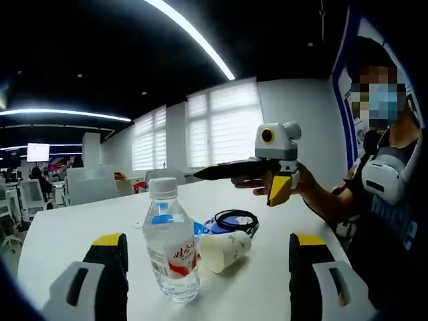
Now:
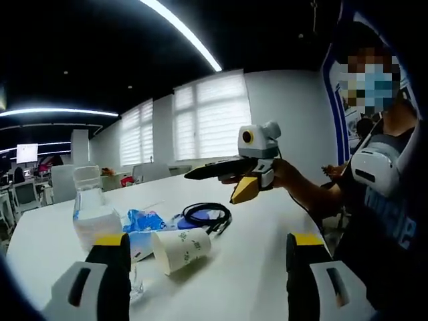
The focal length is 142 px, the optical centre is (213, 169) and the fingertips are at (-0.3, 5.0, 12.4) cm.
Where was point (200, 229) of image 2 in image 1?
[241, 232]
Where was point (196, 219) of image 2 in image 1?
[228, 224]
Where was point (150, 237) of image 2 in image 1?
[199, 240]
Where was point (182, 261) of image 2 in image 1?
[231, 260]
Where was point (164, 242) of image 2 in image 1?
[218, 243]
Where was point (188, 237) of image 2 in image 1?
[236, 239]
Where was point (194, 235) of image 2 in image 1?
[239, 237]
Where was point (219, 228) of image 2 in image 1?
[251, 232]
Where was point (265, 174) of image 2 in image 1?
[294, 174]
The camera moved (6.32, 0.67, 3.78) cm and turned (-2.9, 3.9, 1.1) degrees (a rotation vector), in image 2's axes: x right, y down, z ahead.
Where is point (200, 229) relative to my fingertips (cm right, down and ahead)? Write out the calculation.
Same point in image 1: (241, 232)
Lens distortion: too large to triangulate
Depth ≈ 22.3 cm
Right of the camera ≈ -2.2 cm
Down from the camera ≈ 10.0 cm
From the fingertips = (right, down, depth) - fingertips = (-2.2, 10.0, 22.3) - (-0.3, 5.0, 12.4) = (-1.9, 5.0, 9.9) cm
Would the fingertips close on that exact spot? no
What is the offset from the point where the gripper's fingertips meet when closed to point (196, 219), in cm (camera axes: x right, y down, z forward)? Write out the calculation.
Same point in image 1: (228, 224)
Lens distortion: too large to triangulate
Depth ≈ 33.0 cm
Right of the camera ≈ -4.1 cm
Down from the camera ≈ 12.1 cm
From the fingertips = (right, down, depth) - fingertips = (-4.1, 12.1, 33.0) - (-0.3, 5.0, 12.4) = (-3.8, 7.1, 20.6) cm
Would the fingertips close on that exact spot? no
